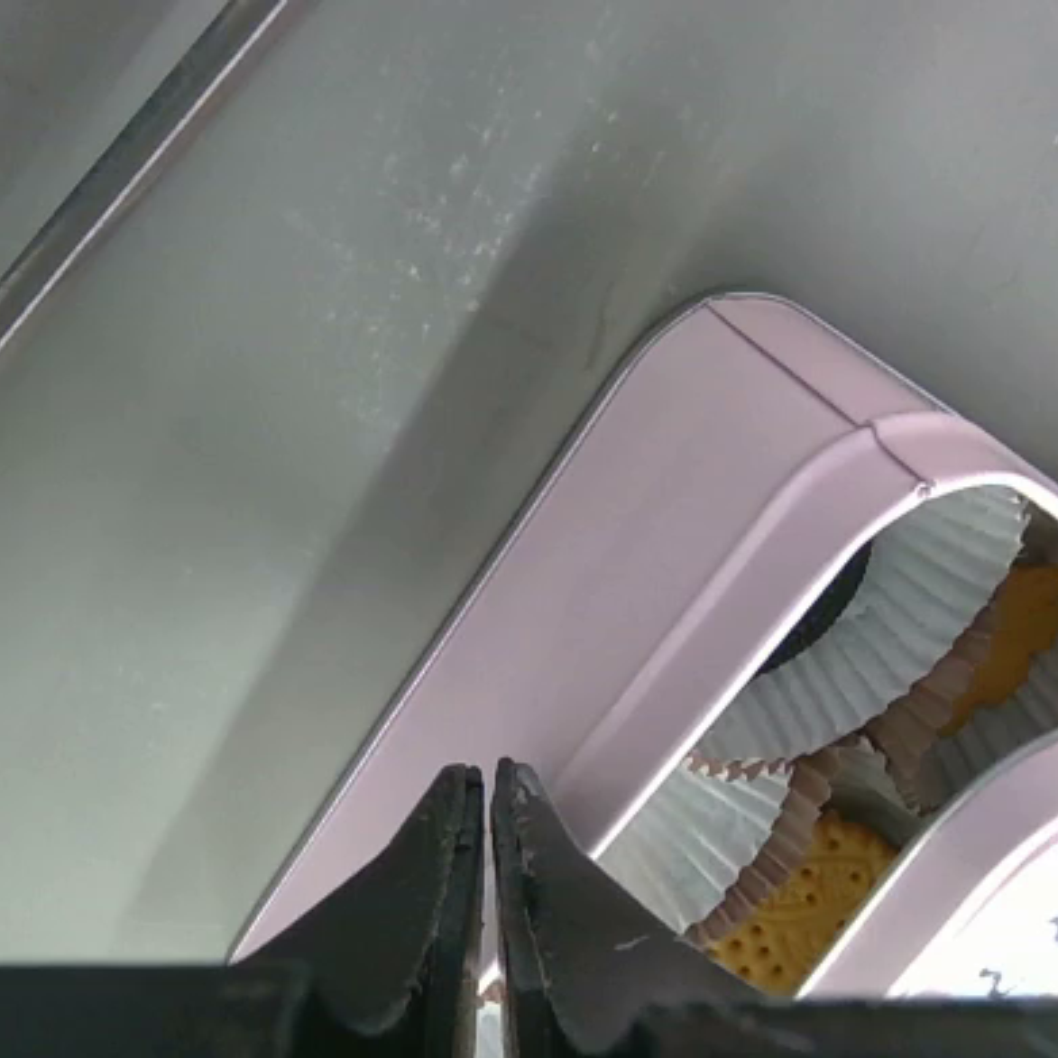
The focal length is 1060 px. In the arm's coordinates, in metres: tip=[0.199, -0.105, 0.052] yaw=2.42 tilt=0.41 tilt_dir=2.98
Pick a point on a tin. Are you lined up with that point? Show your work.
Tin: at (683, 542)
Spot straight below the gripper: (404, 625)
Error right in the image ≈ 0.030 m
Error up in the image ≈ 0.031 m
Image right, in the arm's axes = (cos(yaw), sin(yaw)) = (cos(2.42), sin(2.42)) = (-0.751, 0.661)
Image up, in the arm's axes = (-sin(yaw), cos(yaw)) = (-0.661, -0.751)
Move = error right × image right + error up × image up = 0.030 × (-0.751, 0.661) + 0.031 × (-0.661, -0.751) = (-0.043, -0.003) m
Goal = tip + move = (0.199, -0.105) + (-0.043, -0.003) = (0.156, -0.108) m
Length of the move = √((-0.043)² + (-0.003)²) = 0.043 m
Lined up (within 0.02 m)? 0.043 ≥ 0.02, so no
